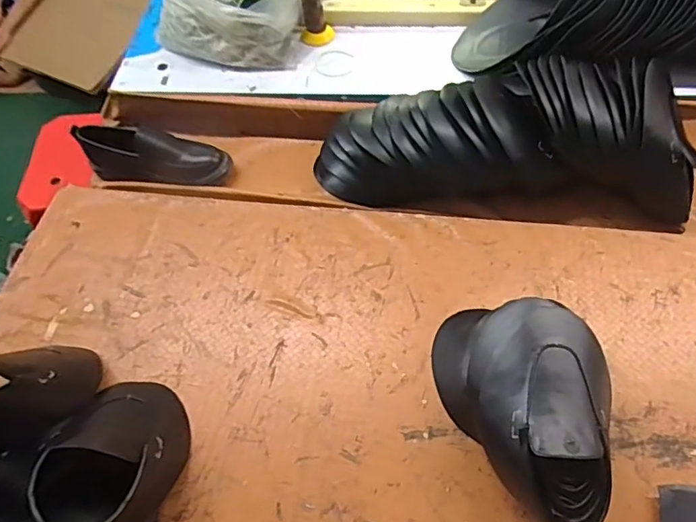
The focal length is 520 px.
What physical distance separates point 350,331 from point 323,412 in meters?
0.122

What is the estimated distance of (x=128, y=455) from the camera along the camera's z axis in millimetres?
600

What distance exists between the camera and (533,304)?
2.051 feet

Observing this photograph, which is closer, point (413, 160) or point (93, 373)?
point (93, 373)

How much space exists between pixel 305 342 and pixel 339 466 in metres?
0.184

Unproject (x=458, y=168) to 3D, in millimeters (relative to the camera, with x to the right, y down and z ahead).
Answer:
(177, -144, 818)

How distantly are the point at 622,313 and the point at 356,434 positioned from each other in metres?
0.414

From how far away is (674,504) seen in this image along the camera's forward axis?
53.6 cm

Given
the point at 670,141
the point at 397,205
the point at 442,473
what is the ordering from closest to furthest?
the point at 442,473 → the point at 670,141 → the point at 397,205

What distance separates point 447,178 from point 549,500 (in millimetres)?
507

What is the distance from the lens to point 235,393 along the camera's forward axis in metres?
0.729

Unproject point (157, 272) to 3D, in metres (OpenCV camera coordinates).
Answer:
(-0.284, 0.022, 0.857)

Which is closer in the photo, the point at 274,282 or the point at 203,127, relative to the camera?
the point at 274,282

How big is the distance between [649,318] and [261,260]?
0.589 metres

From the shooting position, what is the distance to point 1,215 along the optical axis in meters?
1.893

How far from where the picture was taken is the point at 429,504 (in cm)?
60.7

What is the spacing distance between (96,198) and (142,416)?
43.8cm

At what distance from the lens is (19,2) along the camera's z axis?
223.5 centimetres

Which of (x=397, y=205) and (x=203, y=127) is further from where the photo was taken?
(x=203, y=127)

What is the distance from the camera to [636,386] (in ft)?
2.112

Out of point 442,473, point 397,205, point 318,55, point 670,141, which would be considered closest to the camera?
point 442,473

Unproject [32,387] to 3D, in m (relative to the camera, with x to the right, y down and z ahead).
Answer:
(-0.349, 0.145, 0.642)

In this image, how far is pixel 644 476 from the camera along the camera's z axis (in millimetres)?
584
